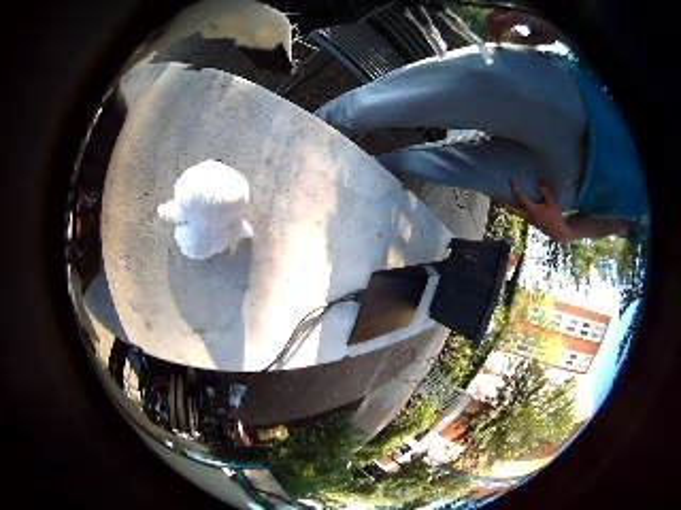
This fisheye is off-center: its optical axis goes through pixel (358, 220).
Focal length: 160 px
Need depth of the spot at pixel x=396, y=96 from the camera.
Roughly 0.280 m.
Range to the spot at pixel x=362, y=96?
Roughly 0.338 m from the viewpoint.
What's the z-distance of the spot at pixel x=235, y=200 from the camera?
Maybe 0.155 m.
